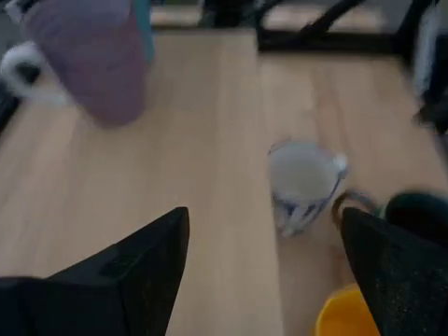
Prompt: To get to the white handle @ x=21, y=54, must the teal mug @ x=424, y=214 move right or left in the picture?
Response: Left.

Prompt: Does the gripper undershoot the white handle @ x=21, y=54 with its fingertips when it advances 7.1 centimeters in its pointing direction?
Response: Yes.

